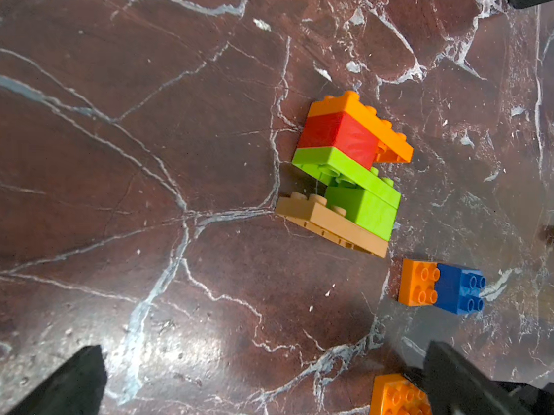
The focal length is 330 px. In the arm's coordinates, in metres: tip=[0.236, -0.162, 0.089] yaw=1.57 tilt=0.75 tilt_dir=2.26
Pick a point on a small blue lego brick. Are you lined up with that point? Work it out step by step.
Small blue lego brick: at (460, 285)
Spot straight below the gripper: (169, 281)
Error right in the image ~ 0.211 m
Error up in the image ~ -0.034 m
Image right, in the arm's axes = (cos(yaw), sin(yaw)) = (cos(1.57), sin(1.57)) = (0.001, 1.000)
Image up, in the arm's axes = (-sin(yaw), cos(yaw)) = (-1.000, 0.001)
Move = error right * image right + error up * image up = 0.211 * (0.001, 1.000) + (-0.034) * (-1.000, 0.001) = (0.034, 0.211) m
Goal = tip + move = (0.236, -0.162) + (0.034, 0.211) = (0.270, 0.049) m
Distance to move = sqrt(0.034**2 + 0.211**2) = 0.214 m
Lined up (within 0.02 m)? 0.214 >= 0.02, so no
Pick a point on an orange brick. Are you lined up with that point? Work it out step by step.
Orange brick: at (400, 403)
Spot straight below the gripper: (169, 281)
Error right in the image ~ 0.165 m
Error up in the image ~ -0.113 m
Image right, in the arm's axes = (cos(yaw), sin(yaw)) = (cos(1.57), sin(1.57)) = (0.001, 1.000)
Image up, in the arm's axes = (-sin(yaw), cos(yaw)) = (-1.000, 0.001)
Move = error right * image right + error up * image up = 0.165 * (0.001, 1.000) + (-0.113) * (-1.000, 0.001) = (0.113, 0.165) m
Goal = tip + move = (0.236, -0.162) + (0.113, 0.165) = (0.349, 0.003) m
Distance to move = sqrt(0.113**2 + 0.165**2) = 0.200 m
Lined up (within 0.02 m)? 0.200 >= 0.02, so no
